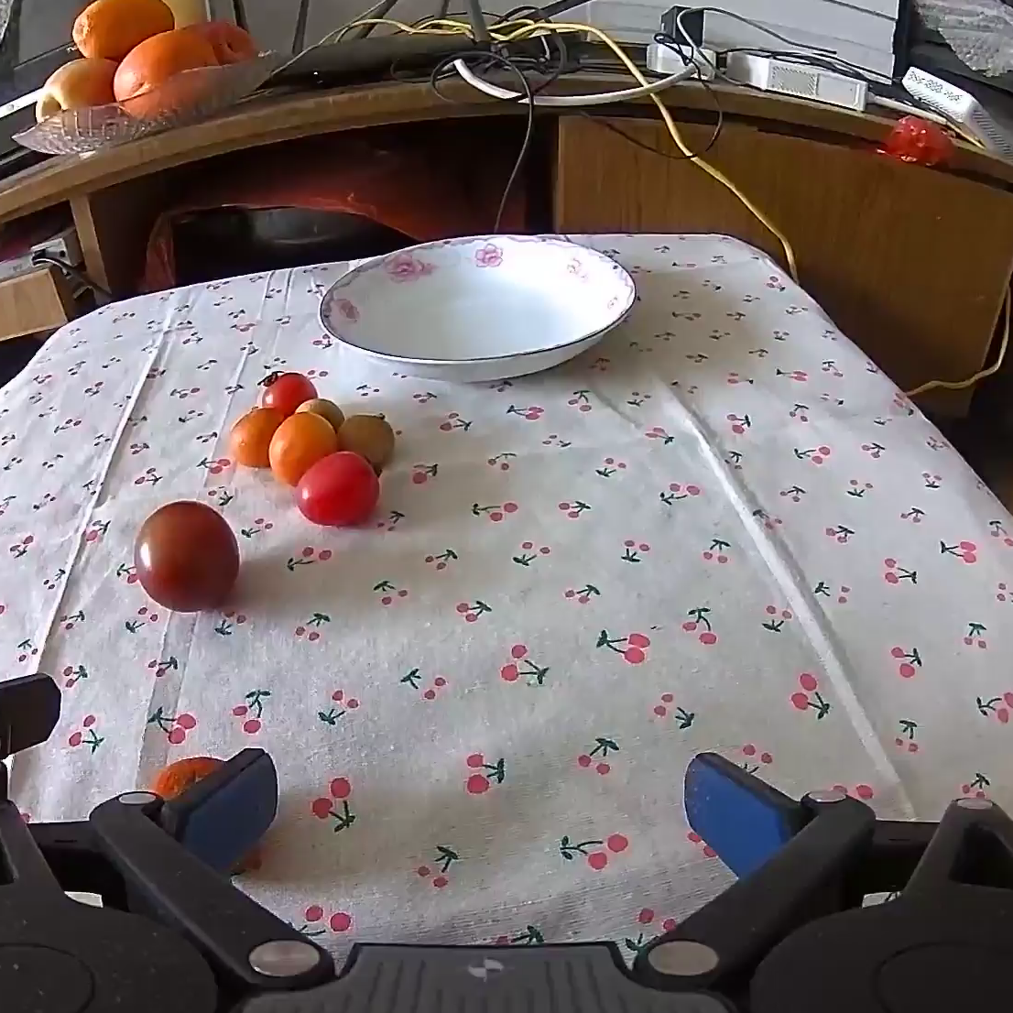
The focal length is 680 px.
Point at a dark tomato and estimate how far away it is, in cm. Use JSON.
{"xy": [188, 558], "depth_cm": 22.0}
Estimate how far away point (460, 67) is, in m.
0.38
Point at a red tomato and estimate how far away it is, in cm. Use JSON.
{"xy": [340, 488], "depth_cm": 26.0}
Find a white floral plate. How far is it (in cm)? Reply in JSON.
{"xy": [487, 306], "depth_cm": 38.8}
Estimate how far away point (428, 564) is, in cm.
25.6
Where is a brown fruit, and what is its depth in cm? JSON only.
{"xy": [360, 434], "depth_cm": 28.8}
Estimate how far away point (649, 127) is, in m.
0.40
